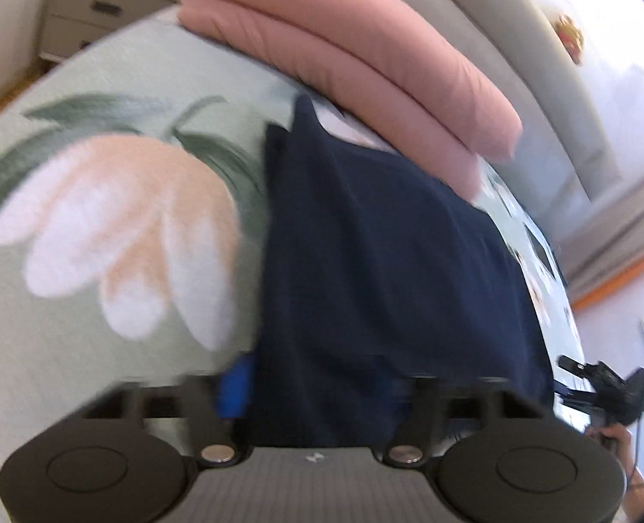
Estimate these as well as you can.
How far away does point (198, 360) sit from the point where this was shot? 0.14 meters.
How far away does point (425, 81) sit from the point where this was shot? 0.39 meters.
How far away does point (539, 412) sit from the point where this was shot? 0.07 meters.
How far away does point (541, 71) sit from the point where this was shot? 0.80 meters.
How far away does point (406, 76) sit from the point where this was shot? 0.39 meters.
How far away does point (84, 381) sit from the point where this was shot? 0.10 meters.
